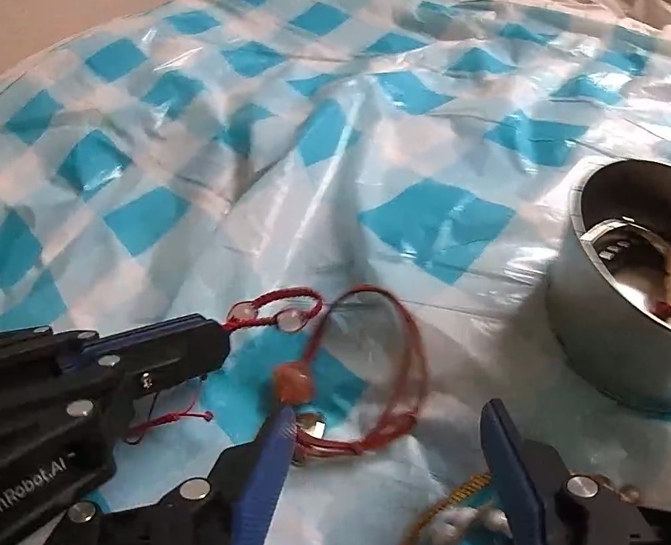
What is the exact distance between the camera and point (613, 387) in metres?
0.115

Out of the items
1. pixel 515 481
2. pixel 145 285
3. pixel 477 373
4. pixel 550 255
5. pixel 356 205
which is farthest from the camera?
pixel 145 285

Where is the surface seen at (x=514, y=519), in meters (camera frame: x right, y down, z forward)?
(0.037, 0.053, 0.069)

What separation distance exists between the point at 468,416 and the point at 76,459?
12.1 centimetres

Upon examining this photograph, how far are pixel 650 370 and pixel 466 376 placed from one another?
2.59 inches

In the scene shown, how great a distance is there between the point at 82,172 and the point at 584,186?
0.356m

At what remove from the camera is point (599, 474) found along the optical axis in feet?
0.335

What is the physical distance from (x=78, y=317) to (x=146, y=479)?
0.135 meters

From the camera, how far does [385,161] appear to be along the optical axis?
220 millimetres

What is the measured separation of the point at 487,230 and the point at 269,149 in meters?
0.151

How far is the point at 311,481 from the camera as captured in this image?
0.126 metres

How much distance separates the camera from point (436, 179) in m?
0.209

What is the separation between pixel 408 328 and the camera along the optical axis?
150 mm

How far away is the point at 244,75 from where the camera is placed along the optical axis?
0.378 m

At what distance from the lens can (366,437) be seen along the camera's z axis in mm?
133

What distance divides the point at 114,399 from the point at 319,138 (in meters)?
0.180

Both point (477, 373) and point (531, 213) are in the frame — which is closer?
point (477, 373)

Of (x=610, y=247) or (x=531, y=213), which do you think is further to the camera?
(x=531, y=213)

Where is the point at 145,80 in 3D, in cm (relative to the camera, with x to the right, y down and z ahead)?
(-19.3, -19.3, 34.0)

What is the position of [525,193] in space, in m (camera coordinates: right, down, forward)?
(0.095, -0.042, 0.188)

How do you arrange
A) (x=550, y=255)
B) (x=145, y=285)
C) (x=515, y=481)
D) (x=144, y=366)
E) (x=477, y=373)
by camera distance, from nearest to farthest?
(x=515, y=481) < (x=144, y=366) < (x=477, y=373) < (x=550, y=255) < (x=145, y=285)

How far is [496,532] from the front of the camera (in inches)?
3.95

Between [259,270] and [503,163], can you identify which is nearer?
[259,270]
